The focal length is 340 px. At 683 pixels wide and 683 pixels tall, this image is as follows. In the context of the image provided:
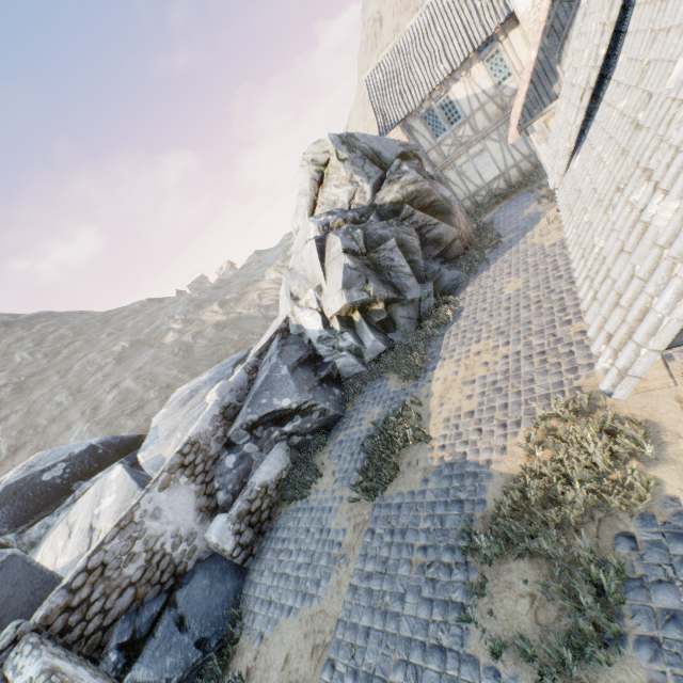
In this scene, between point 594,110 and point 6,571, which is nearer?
point 594,110

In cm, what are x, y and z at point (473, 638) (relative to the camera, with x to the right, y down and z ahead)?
(162, 365, 420)

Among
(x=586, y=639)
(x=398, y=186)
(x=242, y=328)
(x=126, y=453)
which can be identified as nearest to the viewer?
(x=586, y=639)

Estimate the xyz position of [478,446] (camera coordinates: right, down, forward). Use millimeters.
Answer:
(2547, 1953, 6344)

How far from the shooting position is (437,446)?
7.06m

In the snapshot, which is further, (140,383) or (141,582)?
(140,383)

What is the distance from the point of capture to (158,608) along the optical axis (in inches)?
283

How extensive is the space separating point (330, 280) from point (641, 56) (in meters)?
9.61

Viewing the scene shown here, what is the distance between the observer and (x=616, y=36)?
4.04 metres

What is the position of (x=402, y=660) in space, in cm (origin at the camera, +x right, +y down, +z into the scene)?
(82, 423, 454)

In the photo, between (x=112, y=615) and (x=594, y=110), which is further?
(x=112, y=615)

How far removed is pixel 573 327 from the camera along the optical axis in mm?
7004

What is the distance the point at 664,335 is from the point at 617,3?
4.33m

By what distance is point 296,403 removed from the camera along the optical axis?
33.8ft

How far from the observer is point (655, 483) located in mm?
4098

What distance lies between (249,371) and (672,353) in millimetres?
10416

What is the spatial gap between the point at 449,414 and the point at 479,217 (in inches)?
502

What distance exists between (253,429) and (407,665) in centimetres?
679

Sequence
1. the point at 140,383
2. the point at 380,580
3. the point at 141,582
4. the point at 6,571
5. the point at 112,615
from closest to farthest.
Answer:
the point at 380,580
the point at 112,615
the point at 141,582
the point at 6,571
the point at 140,383

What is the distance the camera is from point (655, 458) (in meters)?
4.33

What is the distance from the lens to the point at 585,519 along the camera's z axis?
4.35 m

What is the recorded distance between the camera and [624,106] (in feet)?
10.6

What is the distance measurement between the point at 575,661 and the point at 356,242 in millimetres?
11522
